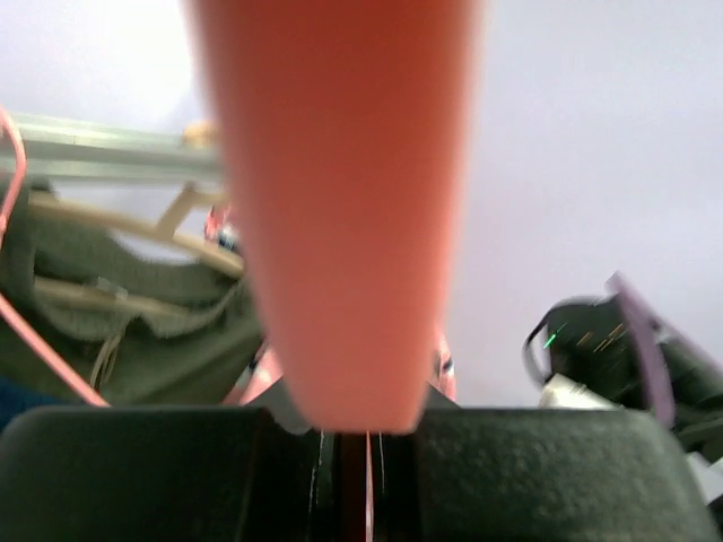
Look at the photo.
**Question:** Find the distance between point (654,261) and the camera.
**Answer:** The depth is 61.1 centimetres.

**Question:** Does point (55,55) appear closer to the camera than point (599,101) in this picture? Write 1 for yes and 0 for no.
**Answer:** 1

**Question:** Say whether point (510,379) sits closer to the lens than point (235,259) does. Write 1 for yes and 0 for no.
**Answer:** 1

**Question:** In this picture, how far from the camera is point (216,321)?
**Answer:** Depth: 48.3 centimetres.

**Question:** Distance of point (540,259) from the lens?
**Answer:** Somewhere near 64.6 centimetres.

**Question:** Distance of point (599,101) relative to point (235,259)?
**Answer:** approx 51.2 centimetres

